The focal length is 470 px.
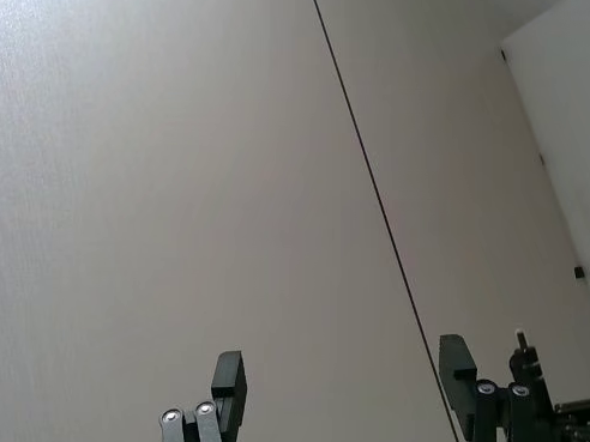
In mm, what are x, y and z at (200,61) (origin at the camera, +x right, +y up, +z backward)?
(-92, 157, -464)

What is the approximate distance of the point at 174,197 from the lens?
0.415 metres

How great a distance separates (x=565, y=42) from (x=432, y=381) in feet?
1.932

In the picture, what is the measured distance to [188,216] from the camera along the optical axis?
419 mm

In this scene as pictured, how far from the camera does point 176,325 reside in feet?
1.277

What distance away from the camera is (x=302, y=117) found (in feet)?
1.707

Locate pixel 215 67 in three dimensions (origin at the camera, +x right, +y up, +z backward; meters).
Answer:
(-0.079, 0.154, -0.472)

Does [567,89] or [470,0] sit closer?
[567,89]

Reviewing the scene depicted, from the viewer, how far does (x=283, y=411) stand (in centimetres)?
41.8

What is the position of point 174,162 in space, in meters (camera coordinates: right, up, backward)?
(-0.106, 0.052, -0.423)

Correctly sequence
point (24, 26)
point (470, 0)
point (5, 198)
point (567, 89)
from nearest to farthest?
point (5, 198), point (24, 26), point (567, 89), point (470, 0)

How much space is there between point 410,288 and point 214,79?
12.47 inches

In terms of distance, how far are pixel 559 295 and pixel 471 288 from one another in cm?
21.8

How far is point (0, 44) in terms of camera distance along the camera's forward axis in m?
0.368

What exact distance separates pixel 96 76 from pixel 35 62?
0.148 ft

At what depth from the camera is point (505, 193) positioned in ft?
2.337

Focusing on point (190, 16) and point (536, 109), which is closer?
point (190, 16)

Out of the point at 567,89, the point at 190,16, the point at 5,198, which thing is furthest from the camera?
the point at 567,89

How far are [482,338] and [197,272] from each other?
0.384m

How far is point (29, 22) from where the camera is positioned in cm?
38.4

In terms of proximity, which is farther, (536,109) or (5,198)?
(536,109)

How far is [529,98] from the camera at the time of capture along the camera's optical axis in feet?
2.618

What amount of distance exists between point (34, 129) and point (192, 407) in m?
0.246
